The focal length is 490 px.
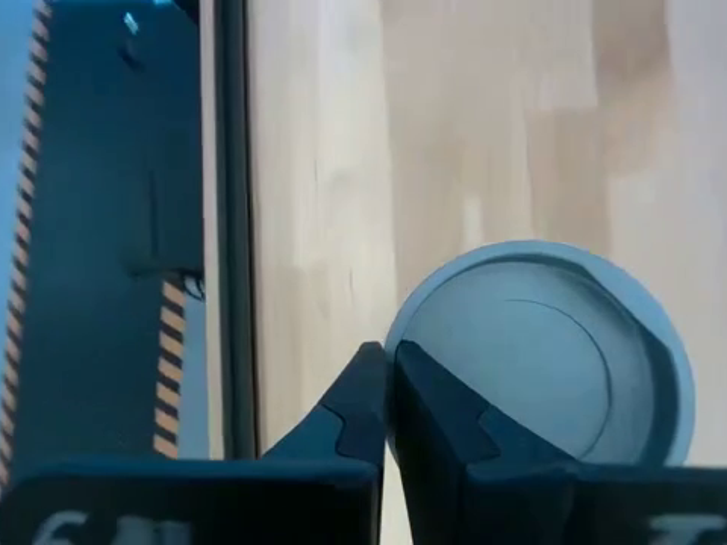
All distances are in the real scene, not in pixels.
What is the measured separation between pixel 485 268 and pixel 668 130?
0.283 meters

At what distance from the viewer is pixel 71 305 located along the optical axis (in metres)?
1.226

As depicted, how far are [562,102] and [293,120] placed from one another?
0.607 ft

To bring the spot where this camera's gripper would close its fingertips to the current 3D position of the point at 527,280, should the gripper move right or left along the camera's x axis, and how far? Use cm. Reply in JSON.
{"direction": "right", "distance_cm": 3.4}

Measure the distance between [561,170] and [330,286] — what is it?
0.172 meters

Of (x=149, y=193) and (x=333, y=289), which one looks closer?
(x=333, y=289)

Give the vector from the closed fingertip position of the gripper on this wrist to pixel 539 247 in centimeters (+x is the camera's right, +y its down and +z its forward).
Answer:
(3.5, -2.6, 0.2)

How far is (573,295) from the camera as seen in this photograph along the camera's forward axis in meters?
0.115

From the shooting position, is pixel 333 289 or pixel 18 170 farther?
pixel 18 170

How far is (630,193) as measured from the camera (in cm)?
32.5

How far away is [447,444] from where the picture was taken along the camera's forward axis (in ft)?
0.213

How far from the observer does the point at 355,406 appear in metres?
0.073

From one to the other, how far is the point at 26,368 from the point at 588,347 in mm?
1476

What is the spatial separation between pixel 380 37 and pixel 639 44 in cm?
17.3

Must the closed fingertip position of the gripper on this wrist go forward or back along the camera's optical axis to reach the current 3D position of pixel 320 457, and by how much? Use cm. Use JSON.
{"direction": "back", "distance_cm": 5.2}

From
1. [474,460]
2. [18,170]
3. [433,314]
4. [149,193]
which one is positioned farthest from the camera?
[18,170]

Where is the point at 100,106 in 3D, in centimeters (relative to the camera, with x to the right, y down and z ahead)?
(-69.4, -43.7, 125.1)

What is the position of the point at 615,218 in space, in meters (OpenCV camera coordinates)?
(0.163, -0.035, 0.325)

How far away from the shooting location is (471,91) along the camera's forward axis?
0.341 metres

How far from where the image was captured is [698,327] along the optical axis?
31.4 centimetres

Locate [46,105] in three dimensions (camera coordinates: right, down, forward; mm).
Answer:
(-865, -456, 1282)

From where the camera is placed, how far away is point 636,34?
334 mm

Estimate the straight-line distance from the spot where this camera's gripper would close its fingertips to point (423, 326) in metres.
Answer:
0.015

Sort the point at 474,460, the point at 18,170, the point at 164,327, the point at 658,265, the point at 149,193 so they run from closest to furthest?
the point at 474,460 → the point at 658,265 → the point at 149,193 → the point at 164,327 → the point at 18,170

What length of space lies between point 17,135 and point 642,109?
5.070 feet

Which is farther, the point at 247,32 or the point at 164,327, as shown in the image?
the point at 164,327

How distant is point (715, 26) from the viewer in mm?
329
